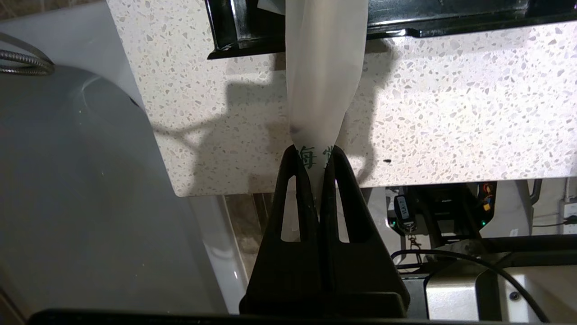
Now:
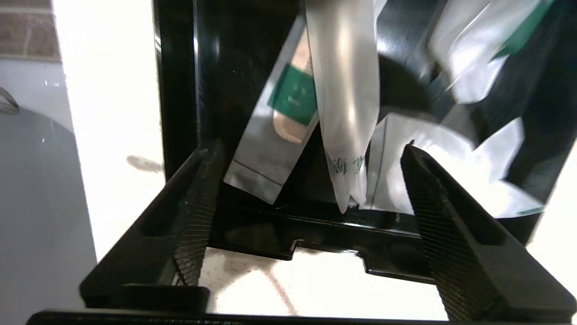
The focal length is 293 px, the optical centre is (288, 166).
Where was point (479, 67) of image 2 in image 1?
out of view
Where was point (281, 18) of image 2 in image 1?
out of view
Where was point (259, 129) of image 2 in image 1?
out of view
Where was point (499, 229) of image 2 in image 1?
on the gripper
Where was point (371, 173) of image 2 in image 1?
out of view
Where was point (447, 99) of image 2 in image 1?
out of view
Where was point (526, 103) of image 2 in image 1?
out of view
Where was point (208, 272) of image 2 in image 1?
[259, 126]
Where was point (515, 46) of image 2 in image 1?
out of view
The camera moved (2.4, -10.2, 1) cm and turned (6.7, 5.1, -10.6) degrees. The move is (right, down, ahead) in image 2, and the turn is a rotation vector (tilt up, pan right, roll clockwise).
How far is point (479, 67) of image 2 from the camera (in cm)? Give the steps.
Same point in image 1: out of view, so can't triangulate
Estimated depth ≈ 14.0 cm
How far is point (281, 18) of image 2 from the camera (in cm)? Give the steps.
Same point in image 1: out of view, so can't triangulate
Estimated depth ≈ 16.3 cm
